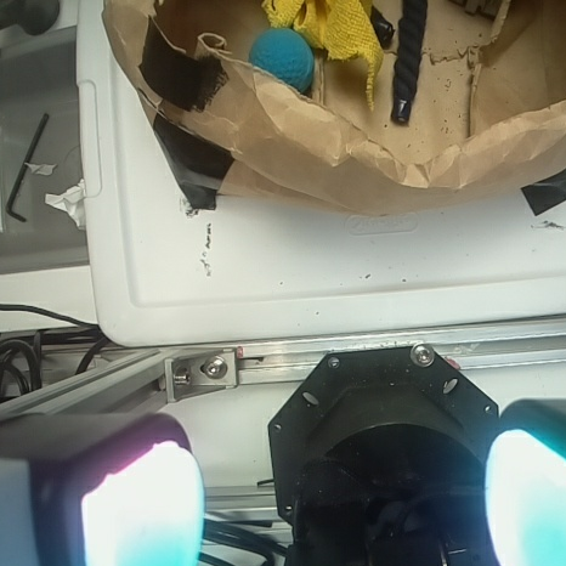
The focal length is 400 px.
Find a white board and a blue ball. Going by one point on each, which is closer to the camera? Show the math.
White board: at (385, 262), depth ≈ 27.3 cm
Blue ball: at (282, 58), depth ≈ 23.4 cm
Comparison: 23.4 < 27.3
Closer to the camera: blue ball
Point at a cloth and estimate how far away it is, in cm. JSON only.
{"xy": [326, 27], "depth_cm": 23.7}
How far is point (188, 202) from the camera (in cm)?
27.9
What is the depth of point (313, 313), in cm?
27.3
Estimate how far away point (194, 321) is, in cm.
27.6
